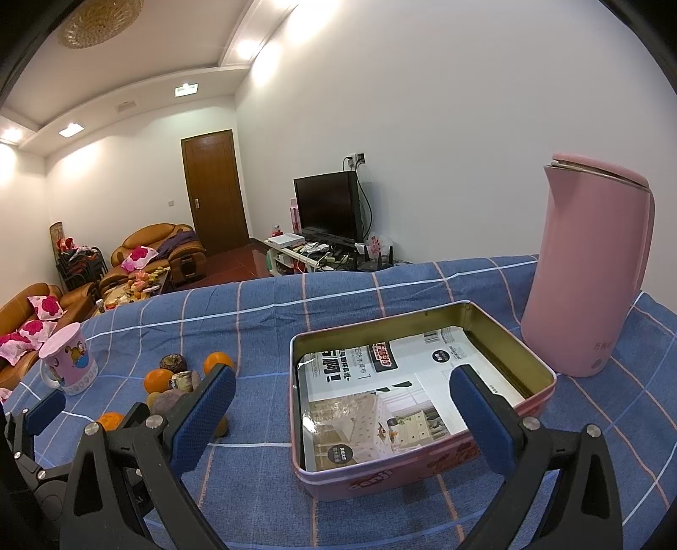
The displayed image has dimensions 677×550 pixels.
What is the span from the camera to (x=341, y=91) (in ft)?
4.572

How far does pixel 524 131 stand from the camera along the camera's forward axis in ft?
2.181

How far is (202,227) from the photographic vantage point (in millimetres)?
3714

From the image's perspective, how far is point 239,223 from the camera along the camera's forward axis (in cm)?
407.6

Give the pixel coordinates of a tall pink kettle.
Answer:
(588, 271)

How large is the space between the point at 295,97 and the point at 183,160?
8.195 feet

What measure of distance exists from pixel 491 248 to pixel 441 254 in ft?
0.973

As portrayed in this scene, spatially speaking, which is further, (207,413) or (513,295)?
(513,295)

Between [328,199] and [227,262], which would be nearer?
[328,199]

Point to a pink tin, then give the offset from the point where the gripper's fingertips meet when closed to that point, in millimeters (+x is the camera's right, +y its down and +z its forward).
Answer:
(423, 461), offset (49, 66, -2)

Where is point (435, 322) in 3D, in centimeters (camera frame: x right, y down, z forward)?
(10.5, 3.5, 27.9)

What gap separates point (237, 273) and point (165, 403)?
3082 millimetres

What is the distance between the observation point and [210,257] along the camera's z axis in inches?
150.88

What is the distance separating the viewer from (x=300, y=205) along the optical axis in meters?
2.032

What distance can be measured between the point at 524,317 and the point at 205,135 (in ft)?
15.238

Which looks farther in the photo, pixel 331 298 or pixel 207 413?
pixel 331 298

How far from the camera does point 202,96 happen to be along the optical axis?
2.862m

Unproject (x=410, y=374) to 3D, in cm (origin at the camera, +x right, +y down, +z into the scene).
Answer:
(6.8, 8.3, 24.4)

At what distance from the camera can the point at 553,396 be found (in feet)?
0.566
